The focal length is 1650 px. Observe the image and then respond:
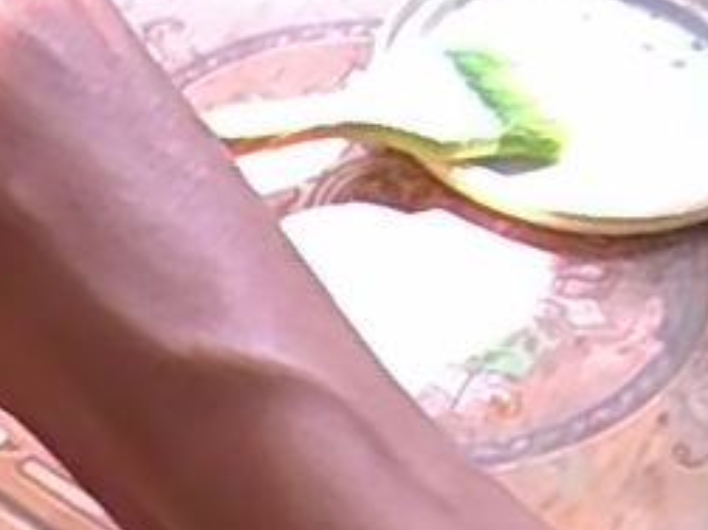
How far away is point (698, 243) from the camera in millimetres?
678

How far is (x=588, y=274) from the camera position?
2.181ft

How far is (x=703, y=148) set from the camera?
0.712m

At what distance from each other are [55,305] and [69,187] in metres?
0.018

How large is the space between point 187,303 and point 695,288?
0.476 metres

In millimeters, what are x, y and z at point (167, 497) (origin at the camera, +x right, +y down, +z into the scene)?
(-23, 29, 204)

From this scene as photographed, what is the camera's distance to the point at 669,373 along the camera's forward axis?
627 mm

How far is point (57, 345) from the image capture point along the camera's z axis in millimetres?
211

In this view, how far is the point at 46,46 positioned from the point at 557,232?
461 mm

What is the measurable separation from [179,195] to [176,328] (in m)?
0.024

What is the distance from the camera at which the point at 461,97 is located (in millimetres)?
715

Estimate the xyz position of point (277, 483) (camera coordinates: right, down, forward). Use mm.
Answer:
(-9, 26, 194)

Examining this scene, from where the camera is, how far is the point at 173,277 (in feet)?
0.694

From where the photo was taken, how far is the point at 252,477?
19.5 cm

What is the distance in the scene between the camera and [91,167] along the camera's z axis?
221 millimetres

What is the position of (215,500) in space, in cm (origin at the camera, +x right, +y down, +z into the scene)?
(-1.7, 2.8, 19.8)
